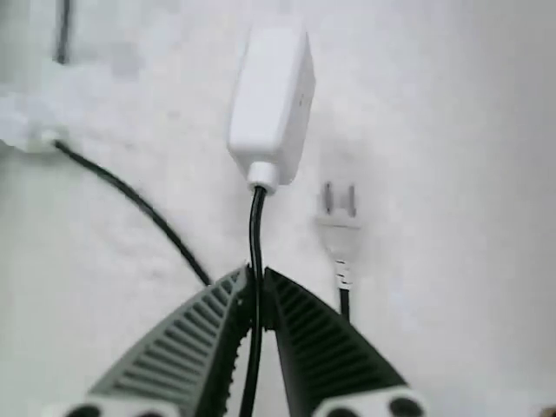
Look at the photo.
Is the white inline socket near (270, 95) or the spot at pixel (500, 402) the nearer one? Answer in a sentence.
Looking at the white inline socket near (270, 95) and the spot at pixel (500, 402), what sits nearer the lens is the white inline socket near (270, 95).
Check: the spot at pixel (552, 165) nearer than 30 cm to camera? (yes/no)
Yes.
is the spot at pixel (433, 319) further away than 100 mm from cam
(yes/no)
Yes.
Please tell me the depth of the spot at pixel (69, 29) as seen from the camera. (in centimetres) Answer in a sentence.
The range from the camera to the spot at pixel (69, 29) is 22 cm.
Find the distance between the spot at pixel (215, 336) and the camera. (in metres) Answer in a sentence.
Along the camera's viewing axis, the spot at pixel (215, 336) is 0.10 m out.
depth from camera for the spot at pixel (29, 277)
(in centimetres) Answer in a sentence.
In camera coordinates, the spot at pixel (29, 277) has a depth of 27 cm.
